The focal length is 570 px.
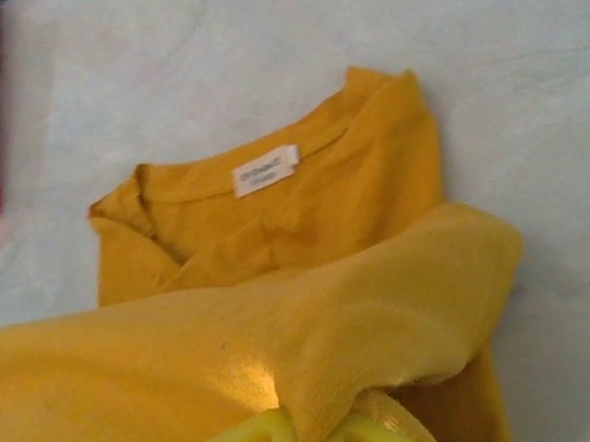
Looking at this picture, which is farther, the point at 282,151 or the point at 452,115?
the point at 282,151

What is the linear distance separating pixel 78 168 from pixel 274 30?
7.41 inches

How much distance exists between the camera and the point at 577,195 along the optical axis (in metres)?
0.217

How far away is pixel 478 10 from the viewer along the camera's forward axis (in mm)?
254

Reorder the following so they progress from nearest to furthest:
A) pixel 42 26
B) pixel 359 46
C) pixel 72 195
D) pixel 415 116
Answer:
1. pixel 415 116
2. pixel 359 46
3. pixel 72 195
4. pixel 42 26

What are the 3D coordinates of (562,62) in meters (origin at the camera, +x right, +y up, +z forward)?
(0.109, 0.065, 0.229)

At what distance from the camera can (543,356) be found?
0.216m

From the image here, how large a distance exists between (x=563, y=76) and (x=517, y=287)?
8.8 cm

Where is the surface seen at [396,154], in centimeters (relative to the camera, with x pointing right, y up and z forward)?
(4.6, 3.0, 25.3)

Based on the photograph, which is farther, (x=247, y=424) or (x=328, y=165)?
(x=328, y=165)

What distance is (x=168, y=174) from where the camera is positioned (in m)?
0.354

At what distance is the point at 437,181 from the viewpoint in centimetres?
24.5

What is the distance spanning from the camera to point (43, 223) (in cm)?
43.3

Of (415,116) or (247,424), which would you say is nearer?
(247,424)

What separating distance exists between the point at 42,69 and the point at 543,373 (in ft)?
1.436

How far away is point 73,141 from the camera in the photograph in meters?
0.425

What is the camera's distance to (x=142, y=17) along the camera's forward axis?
0.399 metres

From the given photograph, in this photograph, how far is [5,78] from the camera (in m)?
0.505

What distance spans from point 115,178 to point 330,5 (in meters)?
0.188

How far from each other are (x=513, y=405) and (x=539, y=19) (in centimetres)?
16.0

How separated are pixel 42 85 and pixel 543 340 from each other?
1.387ft

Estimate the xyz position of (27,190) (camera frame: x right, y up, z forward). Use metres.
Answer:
(-0.214, 0.025, 0.454)

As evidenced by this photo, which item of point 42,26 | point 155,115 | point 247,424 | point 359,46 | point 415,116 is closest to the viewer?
point 247,424
